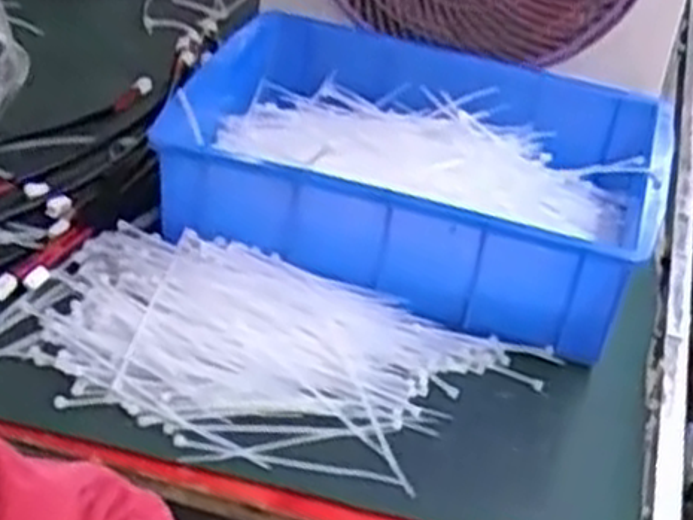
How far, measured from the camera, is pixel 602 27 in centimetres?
84.0

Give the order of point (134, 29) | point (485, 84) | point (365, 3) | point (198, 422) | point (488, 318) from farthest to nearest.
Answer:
point (134, 29)
point (365, 3)
point (485, 84)
point (488, 318)
point (198, 422)

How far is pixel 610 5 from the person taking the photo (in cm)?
83.3

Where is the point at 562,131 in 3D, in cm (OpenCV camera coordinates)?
(14.6, -8.6, 75.6)

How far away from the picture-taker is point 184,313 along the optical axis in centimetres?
62.8

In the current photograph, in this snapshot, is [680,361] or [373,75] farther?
[373,75]

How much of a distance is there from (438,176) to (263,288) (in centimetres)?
14.3

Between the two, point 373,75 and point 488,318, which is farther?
point 373,75

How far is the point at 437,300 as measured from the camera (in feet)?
2.134

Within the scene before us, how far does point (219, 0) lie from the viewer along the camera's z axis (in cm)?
98.5

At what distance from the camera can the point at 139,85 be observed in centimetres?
85.7

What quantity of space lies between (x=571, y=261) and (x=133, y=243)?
0.842 feet

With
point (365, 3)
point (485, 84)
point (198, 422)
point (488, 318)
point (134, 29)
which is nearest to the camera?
point (198, 422)

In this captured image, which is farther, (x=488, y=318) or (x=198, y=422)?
(x=488, y=318)

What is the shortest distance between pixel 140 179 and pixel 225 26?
0.770 ft

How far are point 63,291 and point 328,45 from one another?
264 mm

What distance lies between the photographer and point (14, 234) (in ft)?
2.249

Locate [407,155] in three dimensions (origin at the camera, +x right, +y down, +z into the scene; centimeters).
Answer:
(3.9, -6.6, 70.9)

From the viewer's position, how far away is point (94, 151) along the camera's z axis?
0.785 m

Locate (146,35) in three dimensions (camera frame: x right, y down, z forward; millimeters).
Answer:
(-164, -186, 940)

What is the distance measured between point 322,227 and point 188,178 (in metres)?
0.083

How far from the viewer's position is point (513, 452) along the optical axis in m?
0.599

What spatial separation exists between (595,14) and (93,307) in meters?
0.443
